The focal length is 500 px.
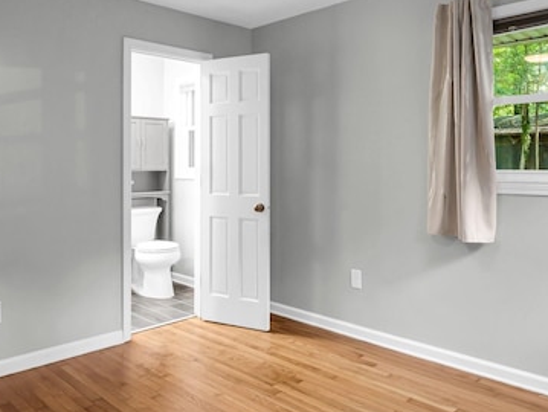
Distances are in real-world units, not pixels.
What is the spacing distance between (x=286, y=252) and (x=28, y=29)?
8.12ft

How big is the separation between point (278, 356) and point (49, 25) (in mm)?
2657

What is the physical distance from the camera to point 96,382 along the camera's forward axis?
316 cm

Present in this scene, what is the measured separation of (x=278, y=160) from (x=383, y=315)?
1559mm

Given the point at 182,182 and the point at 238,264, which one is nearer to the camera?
the point at 238,264

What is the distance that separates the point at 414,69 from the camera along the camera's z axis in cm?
324

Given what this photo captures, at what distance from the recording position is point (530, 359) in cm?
283

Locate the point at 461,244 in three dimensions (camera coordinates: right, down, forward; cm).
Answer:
(118, 24, 308)

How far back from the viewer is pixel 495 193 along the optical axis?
2.84 m

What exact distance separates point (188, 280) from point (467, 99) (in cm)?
352

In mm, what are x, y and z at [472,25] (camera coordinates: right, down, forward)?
(1182, -1076, 2807)

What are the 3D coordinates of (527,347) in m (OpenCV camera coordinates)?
(1.46, 0.80, 2.83)

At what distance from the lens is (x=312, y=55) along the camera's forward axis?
3938 mm

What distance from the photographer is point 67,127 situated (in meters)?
3.49

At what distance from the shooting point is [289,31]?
4.13 meters

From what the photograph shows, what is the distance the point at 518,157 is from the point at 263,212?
6.12 feet

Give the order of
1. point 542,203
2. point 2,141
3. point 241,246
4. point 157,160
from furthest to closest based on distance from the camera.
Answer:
point 157,160 > point 241,246 > point 2,141 > point 542,203

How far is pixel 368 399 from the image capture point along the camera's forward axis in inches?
111

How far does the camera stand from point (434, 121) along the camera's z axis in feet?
10.00

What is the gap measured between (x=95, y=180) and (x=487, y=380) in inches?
113

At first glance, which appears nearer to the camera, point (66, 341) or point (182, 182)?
point (66, 341)

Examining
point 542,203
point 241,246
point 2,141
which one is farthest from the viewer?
point 241,246

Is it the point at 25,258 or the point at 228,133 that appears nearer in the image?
the point at 25,258
